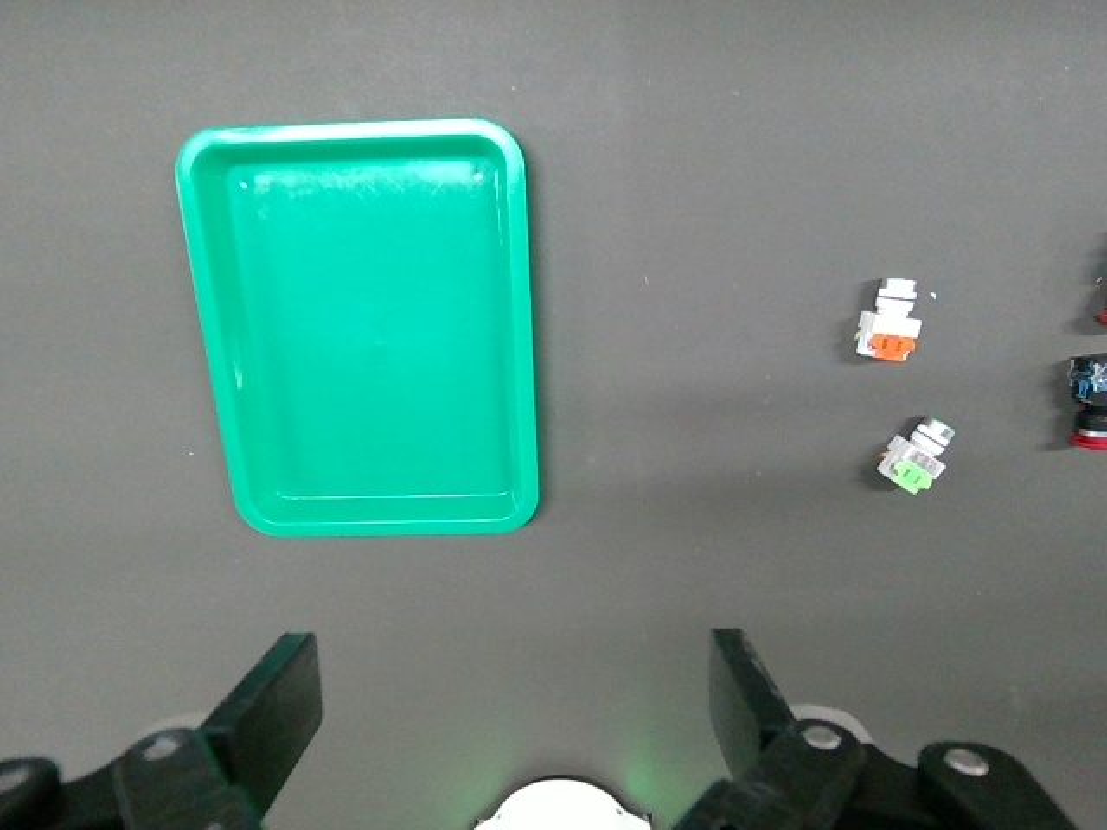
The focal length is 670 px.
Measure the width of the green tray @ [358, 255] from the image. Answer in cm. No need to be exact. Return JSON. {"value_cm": 26}
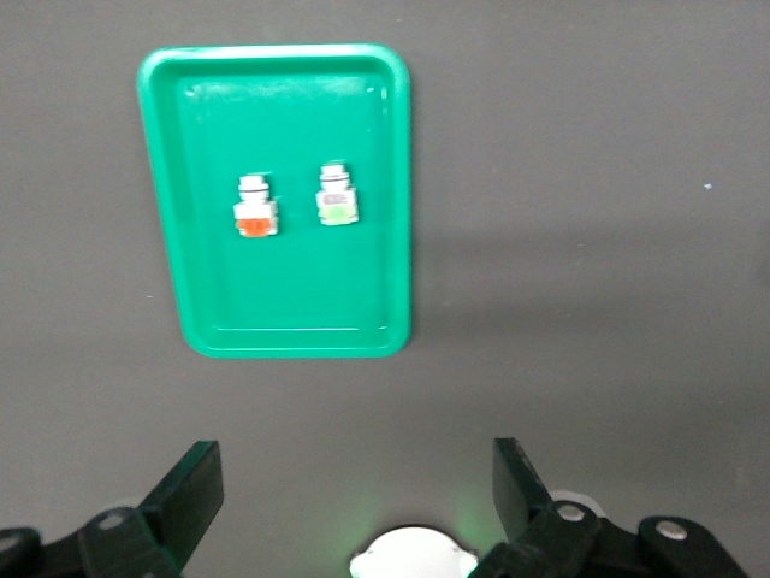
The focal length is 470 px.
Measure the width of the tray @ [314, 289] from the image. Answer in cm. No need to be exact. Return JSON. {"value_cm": 26}
